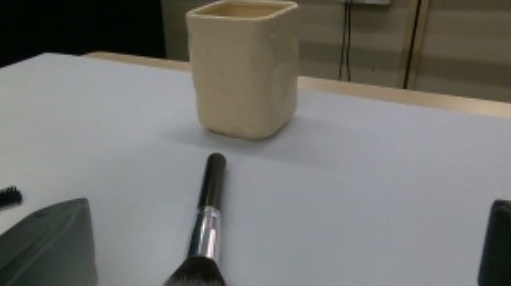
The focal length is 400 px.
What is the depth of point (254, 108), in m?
0.343
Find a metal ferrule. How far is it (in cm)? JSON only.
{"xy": [205, 237], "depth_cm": 23.5}
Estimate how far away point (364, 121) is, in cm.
39.2
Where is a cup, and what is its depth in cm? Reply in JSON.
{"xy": [241, 30], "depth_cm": 30.8}
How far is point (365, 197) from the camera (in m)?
0.286
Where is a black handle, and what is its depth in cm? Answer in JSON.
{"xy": [216, 163], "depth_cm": 30.7}
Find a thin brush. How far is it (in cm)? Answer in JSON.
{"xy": [6, 197], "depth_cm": 29.8}
